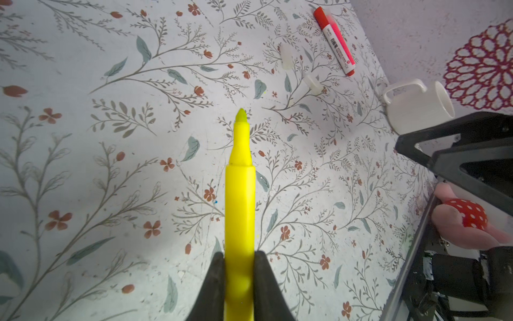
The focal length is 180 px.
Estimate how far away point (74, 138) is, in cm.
14.5
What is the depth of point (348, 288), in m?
0.245
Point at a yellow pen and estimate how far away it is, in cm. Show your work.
Pixel: (241, 174)
Edges: (225, 214), (254, 214)
Size in pixels = 254 - 225 = 29 px
Real size ≈ 1.4 cm
Distance = focal length × real size / size in pixels = 180 × 1.4 / 29 = 8.7 cm
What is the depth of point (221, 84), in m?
0.225
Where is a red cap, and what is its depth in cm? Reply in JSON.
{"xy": [319, 15], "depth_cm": 36.7}
